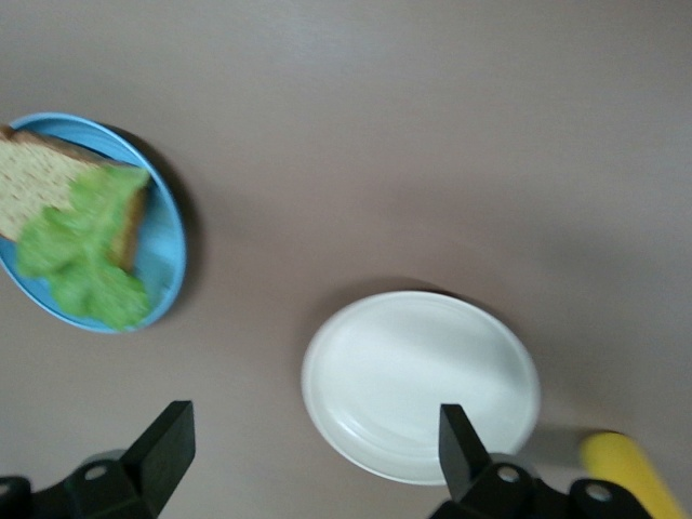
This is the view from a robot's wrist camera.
Say the depth of the spot at pixel column 239, row 457. Use cm.
46 centimetres
Where along the depth axis is the spot at pixel column 61, row 50, counting from the camera in cm?
34 centimetres
In terms of depth, which comes first from the camera: the spot at pixel column 77, row 363 or the cream-white plate near column 421, row 385?
the cream-white plate near column 421, row 385
So which is further, the spot at pixel column 200, row 40 or the spot at pixel column 154, row 295?
the spot at pixel column 154, row 295
Quick one: depth of the yellow squeeze bottle near column 626, row 471 in cm?
34 centimetres
